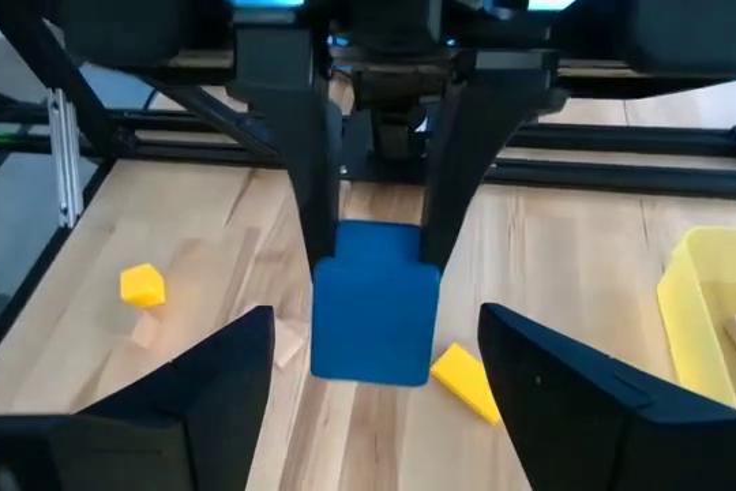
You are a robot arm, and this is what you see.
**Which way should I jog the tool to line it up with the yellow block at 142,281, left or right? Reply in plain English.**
For the yellow block at 142,281, it's left.

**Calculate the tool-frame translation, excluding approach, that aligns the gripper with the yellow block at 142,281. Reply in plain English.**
You'd move 19.7 cm left and 12.2 cm down.

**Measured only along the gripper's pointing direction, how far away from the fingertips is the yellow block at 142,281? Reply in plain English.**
Around 28.3 cm forward.

